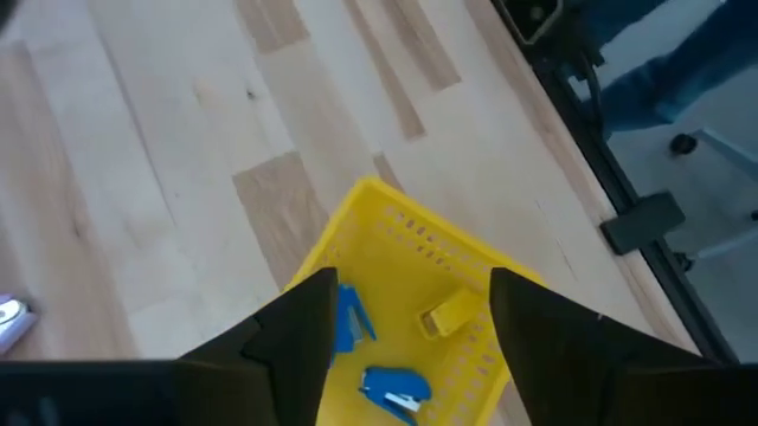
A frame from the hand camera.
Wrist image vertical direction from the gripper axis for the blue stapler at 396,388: down
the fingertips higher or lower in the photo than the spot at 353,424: higher
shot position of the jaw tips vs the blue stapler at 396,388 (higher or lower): higher
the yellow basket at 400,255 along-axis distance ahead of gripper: 13 cm
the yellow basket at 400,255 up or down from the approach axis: down
